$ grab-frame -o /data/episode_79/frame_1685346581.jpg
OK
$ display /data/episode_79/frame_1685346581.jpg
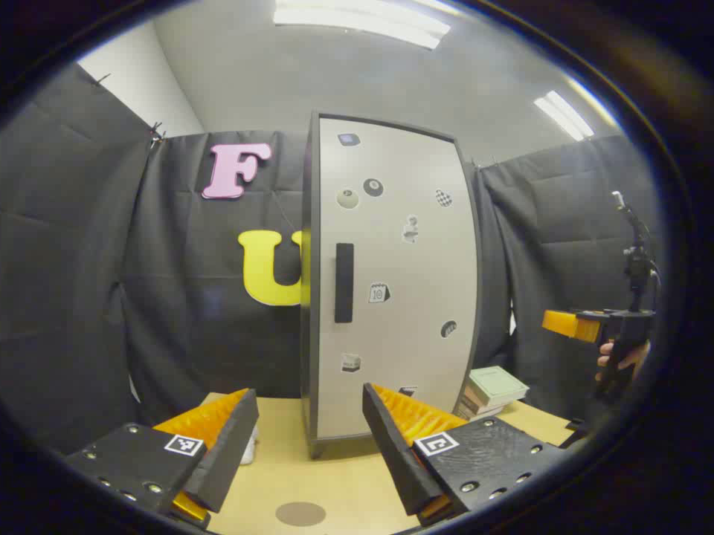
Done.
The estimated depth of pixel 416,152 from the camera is 0.468 meters.
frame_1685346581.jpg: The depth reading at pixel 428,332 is 0.446 meters.
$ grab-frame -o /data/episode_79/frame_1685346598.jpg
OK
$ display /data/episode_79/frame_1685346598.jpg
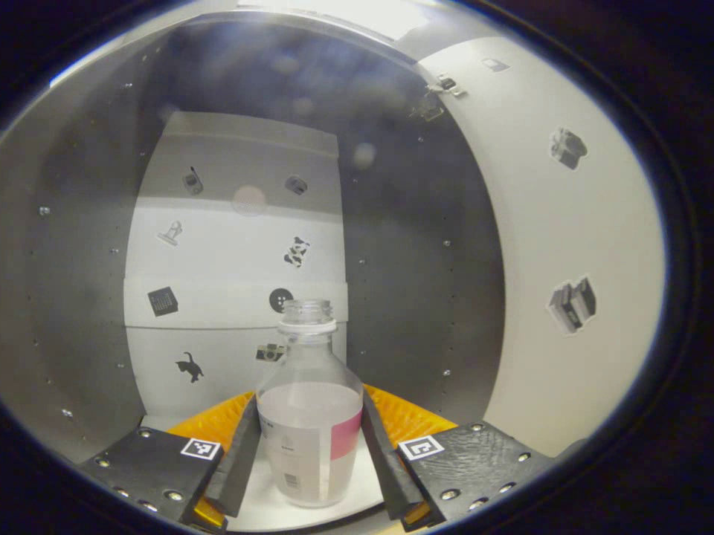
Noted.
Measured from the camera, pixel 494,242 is 0.096 meters away.
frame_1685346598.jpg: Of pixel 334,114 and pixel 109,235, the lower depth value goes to pixel 109,235.
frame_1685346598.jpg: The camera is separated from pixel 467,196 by 0.108 meters.
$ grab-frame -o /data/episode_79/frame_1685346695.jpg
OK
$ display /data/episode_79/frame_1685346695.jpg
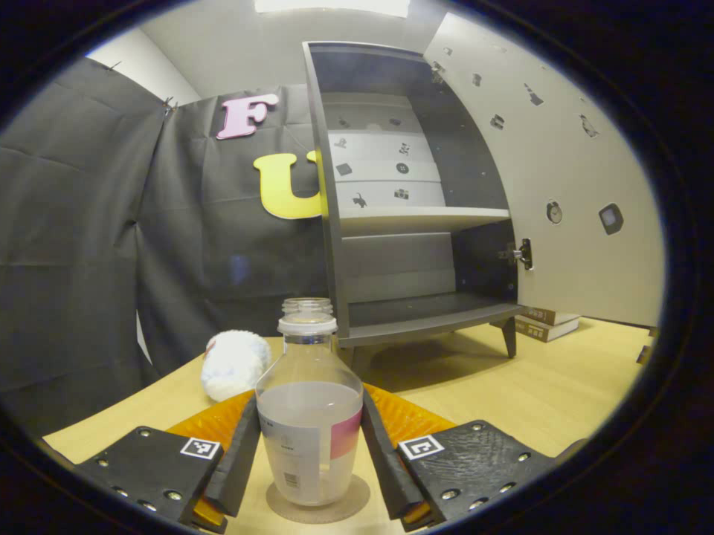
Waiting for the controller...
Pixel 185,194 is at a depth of 0.332 meters.
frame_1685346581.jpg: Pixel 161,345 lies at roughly 0.609 meters from the camera.
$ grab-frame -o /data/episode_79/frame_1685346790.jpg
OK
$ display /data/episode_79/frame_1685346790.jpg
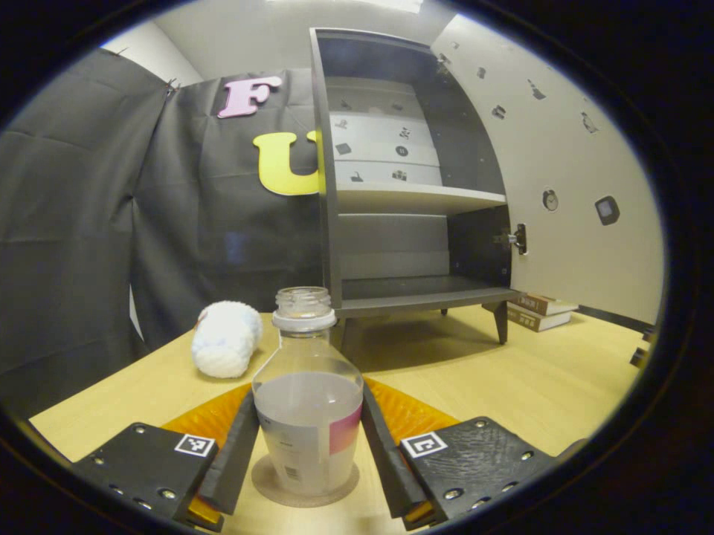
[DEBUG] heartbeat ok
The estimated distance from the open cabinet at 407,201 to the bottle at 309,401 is 0.199 meters.
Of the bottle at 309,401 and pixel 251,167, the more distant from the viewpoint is pixel 251,167.
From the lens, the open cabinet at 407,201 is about 0.215 meters away.
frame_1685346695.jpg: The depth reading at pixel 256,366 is 0.164 meters.
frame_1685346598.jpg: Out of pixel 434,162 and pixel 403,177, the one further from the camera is pixel 403,177.
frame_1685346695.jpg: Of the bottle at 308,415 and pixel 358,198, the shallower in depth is the bottle at 308,415.
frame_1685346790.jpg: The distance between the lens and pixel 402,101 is 0.300 meters.
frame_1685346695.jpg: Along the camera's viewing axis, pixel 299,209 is 0.361 meters out.
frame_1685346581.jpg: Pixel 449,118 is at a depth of 1.256 meters.
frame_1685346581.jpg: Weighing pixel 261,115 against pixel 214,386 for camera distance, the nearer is pixel 214,386.
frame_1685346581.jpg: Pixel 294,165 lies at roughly 0.807 meters from the camera.
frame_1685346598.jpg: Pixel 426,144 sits 0.127 meters from the camera.
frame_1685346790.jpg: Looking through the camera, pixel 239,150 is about 0.337 meters away.
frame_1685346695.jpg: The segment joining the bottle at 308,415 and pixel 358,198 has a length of 0.281 meters.
